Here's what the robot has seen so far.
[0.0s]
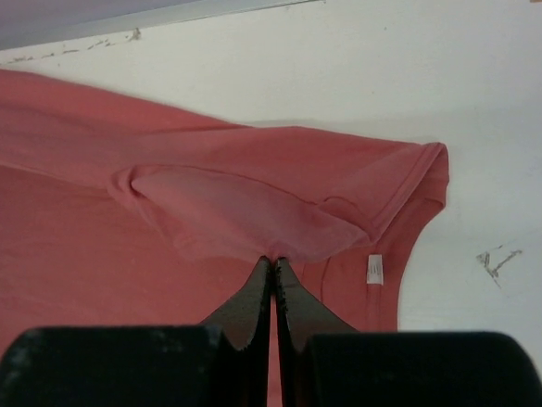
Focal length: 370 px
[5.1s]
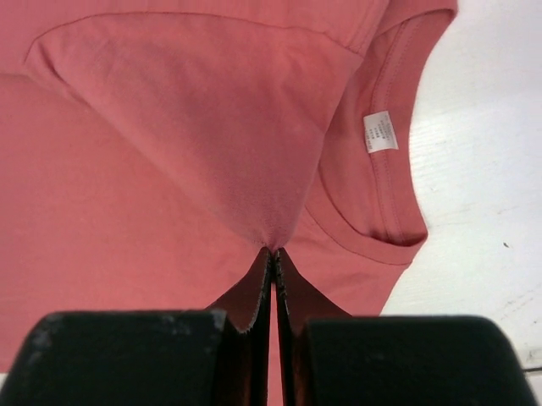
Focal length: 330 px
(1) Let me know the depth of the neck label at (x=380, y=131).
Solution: approximately 0.218m
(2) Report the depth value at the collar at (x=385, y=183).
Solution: approximately 0.243m
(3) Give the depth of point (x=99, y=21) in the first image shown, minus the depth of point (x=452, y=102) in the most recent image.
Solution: 0.193m
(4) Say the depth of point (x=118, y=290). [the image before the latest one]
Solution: approximately 0.406m
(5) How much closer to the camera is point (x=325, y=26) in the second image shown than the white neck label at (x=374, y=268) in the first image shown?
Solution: 0.137m
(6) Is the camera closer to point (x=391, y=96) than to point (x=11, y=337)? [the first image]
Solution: yes
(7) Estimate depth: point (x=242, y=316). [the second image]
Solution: approximately 0.077m
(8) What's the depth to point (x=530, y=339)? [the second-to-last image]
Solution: approximately 0.304m
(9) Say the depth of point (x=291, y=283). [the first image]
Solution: approximately 0.110m
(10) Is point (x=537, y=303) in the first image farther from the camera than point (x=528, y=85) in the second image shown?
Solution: yes
